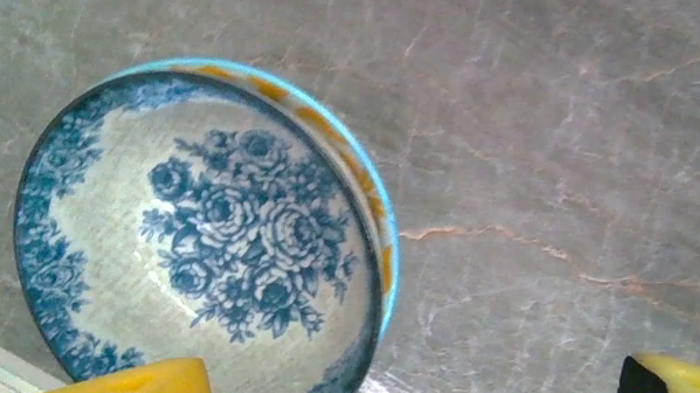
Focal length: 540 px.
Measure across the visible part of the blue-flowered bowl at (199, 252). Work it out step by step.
Physical size: about 11.3 cm
Edges: (33, 149), (378, 340)
Size in pixels = sqrt((378 - 33)^2 + (340 - 149)^2) = 394 px
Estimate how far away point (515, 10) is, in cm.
24.0
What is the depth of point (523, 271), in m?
0.26
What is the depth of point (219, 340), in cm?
19.8
